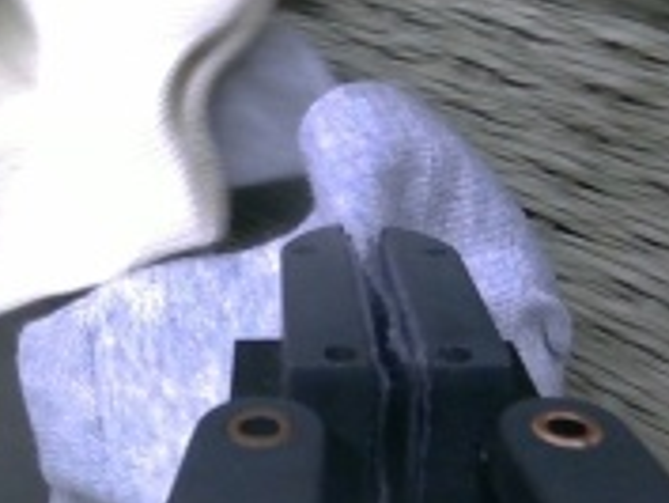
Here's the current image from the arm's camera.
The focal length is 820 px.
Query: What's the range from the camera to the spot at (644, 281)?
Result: 17.0 cm
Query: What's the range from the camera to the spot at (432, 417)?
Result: 8.0 cm
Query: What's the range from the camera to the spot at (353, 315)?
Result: 8.9 cm
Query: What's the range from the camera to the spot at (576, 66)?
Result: 18.3 cm
